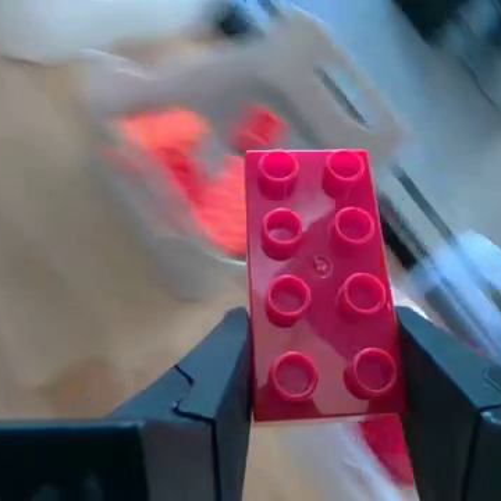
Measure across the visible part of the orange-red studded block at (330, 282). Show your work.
Real size: about 3.0 cm
Endpoints: (250, 287), (387, 279)
Apparent size = sqrt((387 - 250)^2 + (287 - 279)^2) = 137 px
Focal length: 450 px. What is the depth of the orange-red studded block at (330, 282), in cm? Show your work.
Distance from the camera = focal length * real size / apparent size = 450 * 3.0 / 137 = 9.9 cm
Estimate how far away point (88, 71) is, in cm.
31.3
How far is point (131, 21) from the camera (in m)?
0.352
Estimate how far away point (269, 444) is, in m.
0.271
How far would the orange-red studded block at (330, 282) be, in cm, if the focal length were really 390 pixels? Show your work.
Distance from the camera = focal length * real size / apparent size = 390 * 3.0 / 137 = 8.5 cm
